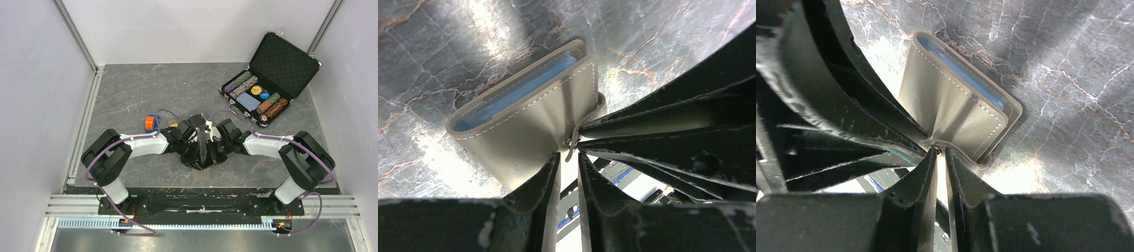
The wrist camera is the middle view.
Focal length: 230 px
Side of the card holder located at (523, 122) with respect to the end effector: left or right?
left
